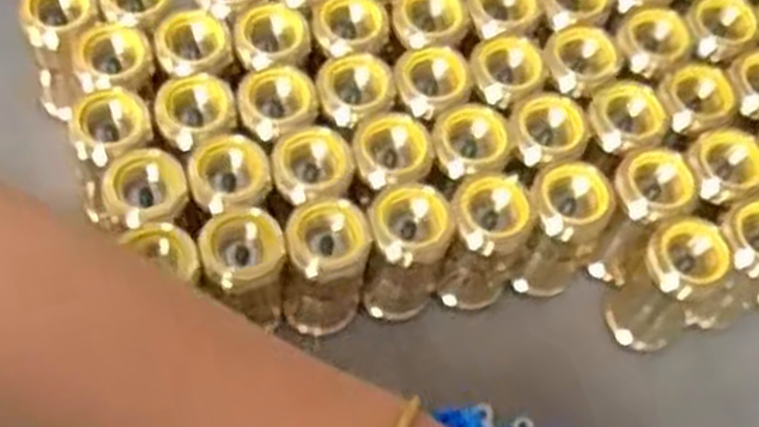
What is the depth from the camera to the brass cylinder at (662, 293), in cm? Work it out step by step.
Opposite edges: (666, 223), (665, 346)
True size parallel to the image plane ~ 5.0 cm
Size in the image = sqrt((666 - 665)**2 + (346 - 223)**2) = 123 px
Focal length ~ 1080 px
Depth = focal length * true size / size in the image = 1080 * 5.0 / 123 = 43.9 cm
